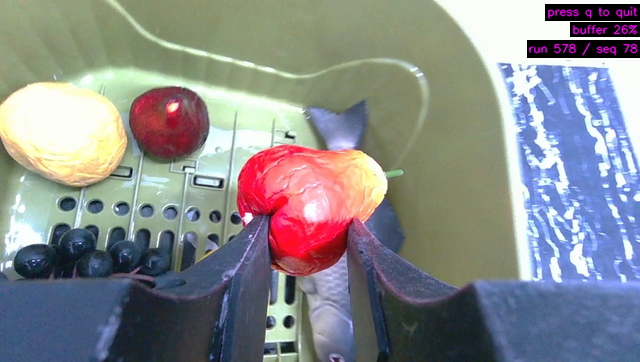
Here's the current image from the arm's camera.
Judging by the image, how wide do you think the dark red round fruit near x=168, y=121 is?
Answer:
4.9 cm
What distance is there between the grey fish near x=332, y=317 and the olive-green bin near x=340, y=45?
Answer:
18.4 cm
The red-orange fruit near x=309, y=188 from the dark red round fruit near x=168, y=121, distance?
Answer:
11.7 cm
